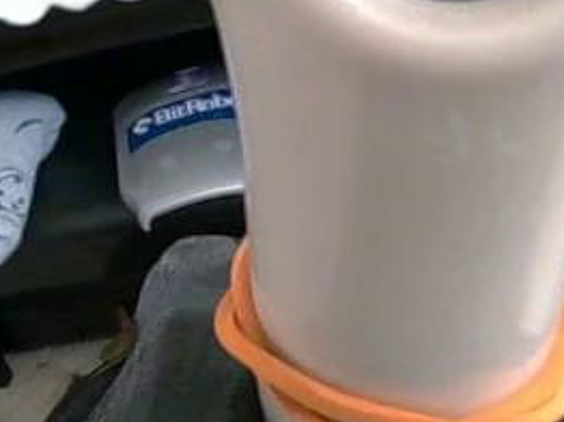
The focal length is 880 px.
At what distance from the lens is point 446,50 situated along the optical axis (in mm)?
63

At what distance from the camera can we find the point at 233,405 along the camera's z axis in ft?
0.218

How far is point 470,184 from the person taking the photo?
0.228 ft

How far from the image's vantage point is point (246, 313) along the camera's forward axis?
0.063 metres

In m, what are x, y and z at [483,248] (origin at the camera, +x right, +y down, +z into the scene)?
(0.016, 0.003, 0.071)

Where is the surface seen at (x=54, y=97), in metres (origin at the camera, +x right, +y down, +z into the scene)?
(-0.260, -0.130, 1.016)

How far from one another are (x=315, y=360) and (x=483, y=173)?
0.068ft

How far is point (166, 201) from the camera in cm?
84.2

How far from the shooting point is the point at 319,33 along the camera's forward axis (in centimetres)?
6.6

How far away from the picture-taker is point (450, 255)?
0.233 feet

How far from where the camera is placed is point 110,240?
90.1 cm

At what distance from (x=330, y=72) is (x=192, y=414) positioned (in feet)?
0.091

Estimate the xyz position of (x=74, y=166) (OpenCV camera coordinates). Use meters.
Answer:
(-0.225, -0.048, 0.959)

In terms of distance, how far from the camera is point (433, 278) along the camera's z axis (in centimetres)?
6.9
